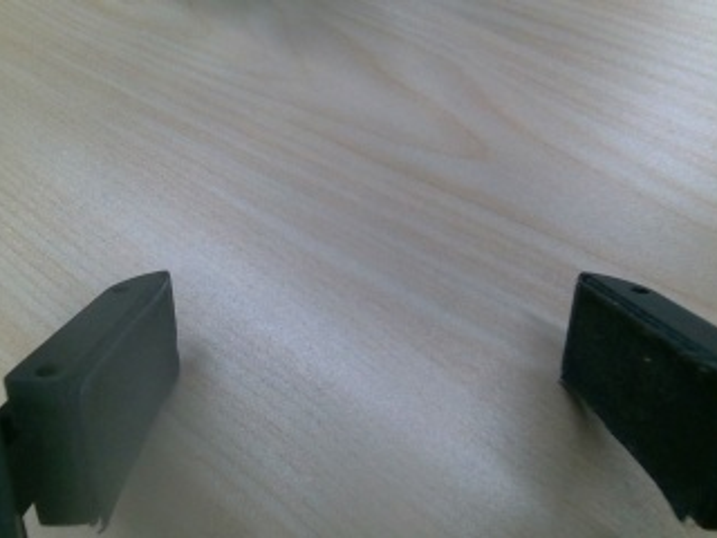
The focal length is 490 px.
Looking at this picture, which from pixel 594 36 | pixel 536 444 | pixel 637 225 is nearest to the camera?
pixel 536 444

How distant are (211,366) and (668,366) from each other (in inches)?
3.22

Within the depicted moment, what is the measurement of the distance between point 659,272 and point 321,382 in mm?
84

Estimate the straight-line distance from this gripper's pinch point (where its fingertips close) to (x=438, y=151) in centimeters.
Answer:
4.9

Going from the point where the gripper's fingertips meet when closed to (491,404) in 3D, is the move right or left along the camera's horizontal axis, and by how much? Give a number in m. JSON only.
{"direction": "right", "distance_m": 0.026}

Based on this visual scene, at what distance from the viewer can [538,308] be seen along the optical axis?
0.113 m

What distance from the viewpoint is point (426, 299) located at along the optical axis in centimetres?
11.3

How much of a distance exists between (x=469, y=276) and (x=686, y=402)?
5.4 cm

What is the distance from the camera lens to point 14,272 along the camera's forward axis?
0.362 ft

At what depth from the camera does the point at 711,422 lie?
6.5cm

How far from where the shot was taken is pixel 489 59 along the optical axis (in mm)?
151

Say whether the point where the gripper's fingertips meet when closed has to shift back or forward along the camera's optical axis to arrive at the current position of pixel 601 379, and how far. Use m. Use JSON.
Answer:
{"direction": "back", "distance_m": 0.029}

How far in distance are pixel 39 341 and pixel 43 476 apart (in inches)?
2.13

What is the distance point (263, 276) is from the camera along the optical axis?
113 mm

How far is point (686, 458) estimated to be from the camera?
68mm

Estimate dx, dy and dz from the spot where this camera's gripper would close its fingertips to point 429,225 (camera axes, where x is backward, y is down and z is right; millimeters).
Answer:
(-9, -19, 16)

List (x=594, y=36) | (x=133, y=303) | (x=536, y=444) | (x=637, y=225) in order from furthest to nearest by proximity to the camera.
(x=594, y=36) → (x=637, y=225) → (x=536, y=444) → (x=133, y=303)

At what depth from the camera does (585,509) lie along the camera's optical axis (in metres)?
0.094

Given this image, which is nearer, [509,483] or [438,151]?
[509,483]

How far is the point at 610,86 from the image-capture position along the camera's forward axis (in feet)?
0.484

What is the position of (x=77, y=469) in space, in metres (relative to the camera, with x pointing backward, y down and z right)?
(-0.060, 0.026, -0.036)

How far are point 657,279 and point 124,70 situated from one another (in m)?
0.157

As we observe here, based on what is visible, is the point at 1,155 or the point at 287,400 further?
the point at 1,155

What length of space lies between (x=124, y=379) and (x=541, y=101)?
13.1 cm

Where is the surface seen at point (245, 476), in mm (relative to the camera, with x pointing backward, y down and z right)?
(-93, 40, -22)

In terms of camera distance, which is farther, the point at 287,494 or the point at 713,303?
the point at 713,303

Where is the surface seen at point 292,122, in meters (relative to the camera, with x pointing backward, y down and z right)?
(-0.136, -0.041, -0.019)
